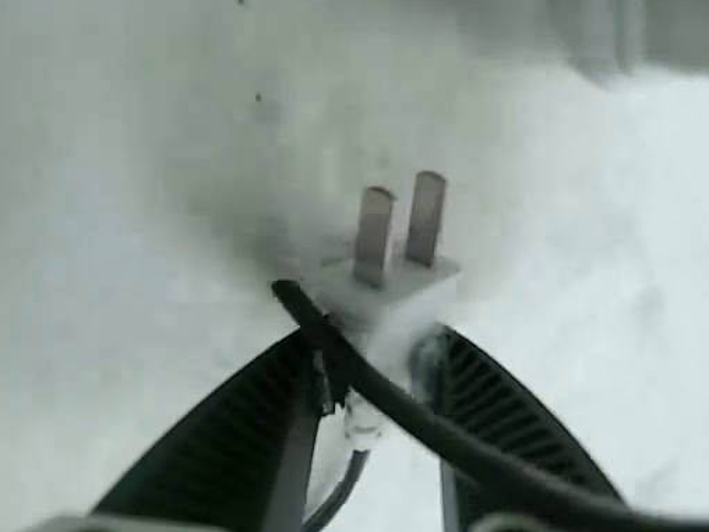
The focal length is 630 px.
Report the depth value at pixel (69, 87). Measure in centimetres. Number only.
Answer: 11.0
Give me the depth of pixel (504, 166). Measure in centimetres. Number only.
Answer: 10.9
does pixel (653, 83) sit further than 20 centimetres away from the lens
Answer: No
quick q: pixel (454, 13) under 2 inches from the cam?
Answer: No
